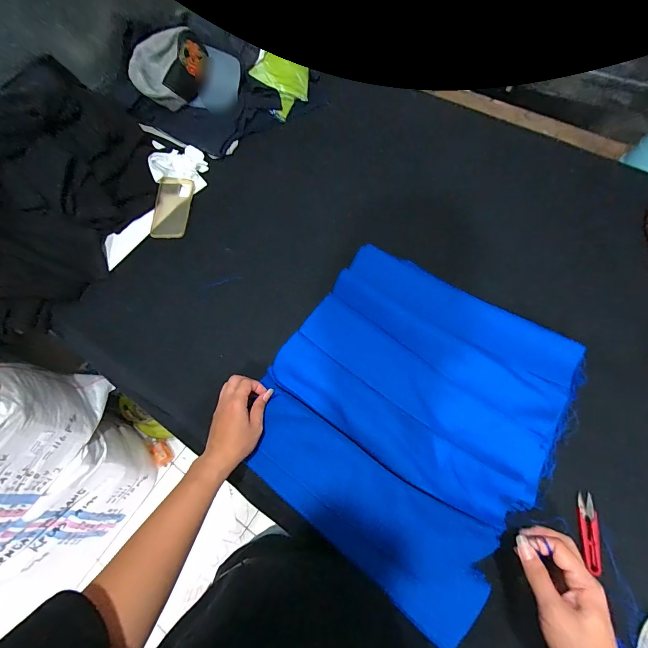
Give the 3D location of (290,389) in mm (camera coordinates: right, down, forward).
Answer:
(-59, 116, 580)

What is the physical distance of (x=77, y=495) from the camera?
993mm

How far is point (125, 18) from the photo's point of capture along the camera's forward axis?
2.621ft

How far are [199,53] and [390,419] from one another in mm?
895

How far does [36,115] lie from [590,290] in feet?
3.938

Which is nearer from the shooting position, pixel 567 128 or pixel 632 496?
pixel 632 496

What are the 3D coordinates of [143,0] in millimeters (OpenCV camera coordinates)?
(-441, -789, 805)

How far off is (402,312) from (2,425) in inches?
34.30

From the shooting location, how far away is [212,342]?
2.703ft

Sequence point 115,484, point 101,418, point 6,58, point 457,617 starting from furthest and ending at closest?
point 115,484
point 101,418
point 6,58
point 457,617

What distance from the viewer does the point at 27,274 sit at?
0.680 metres

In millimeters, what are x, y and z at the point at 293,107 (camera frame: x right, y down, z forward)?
(-82, -579, 884)

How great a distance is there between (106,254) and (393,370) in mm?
664

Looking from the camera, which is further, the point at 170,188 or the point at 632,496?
the point at 170,188

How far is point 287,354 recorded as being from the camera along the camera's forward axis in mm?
592

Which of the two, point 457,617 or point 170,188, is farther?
point 170,188

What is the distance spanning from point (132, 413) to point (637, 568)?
1357 millimetres

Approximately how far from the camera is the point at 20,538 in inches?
36.69

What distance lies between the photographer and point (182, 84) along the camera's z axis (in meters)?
0.763

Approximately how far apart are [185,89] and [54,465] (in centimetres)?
100.3

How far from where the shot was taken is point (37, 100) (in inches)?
26.48

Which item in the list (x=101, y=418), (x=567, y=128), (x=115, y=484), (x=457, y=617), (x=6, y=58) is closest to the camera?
(x=457, y=617)

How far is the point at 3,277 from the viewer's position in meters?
0.650
